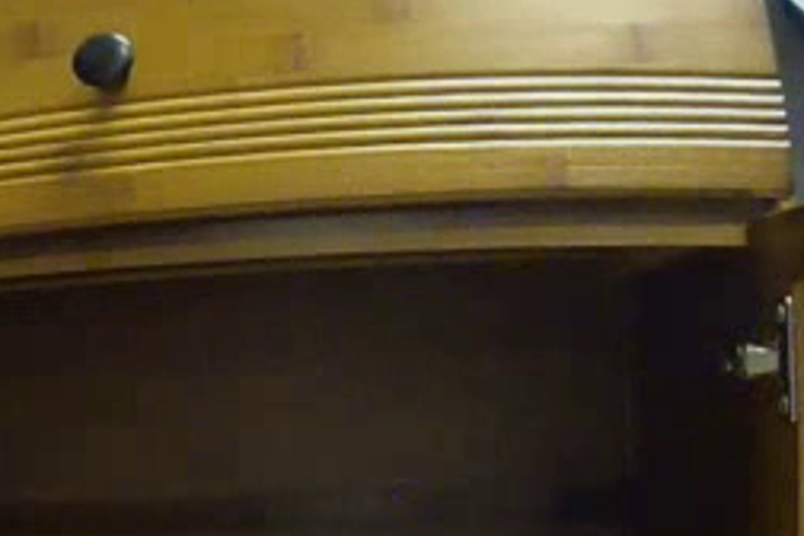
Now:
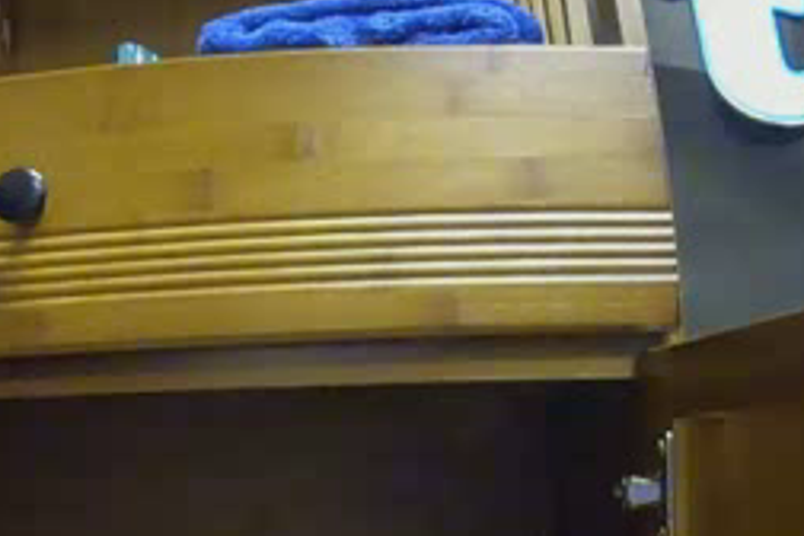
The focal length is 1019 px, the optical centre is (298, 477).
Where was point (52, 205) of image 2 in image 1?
[138, 70]
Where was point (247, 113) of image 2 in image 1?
out of view
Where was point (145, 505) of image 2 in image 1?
[218, 409]
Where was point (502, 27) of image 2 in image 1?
out of view
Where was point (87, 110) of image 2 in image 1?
out of view
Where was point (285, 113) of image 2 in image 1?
out of view
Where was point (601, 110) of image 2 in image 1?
out of view
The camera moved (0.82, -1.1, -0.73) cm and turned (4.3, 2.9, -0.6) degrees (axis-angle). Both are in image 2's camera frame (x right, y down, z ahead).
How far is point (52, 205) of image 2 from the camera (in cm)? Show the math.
Match in image 1: (138, 70)
Lens distortion: too large to triangulate
Estimated depth ≈ 16.0 cm
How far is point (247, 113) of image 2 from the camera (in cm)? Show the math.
Match in image 1: out of view, so can't triangulate
Estimated depth ≈ 16.1 cm
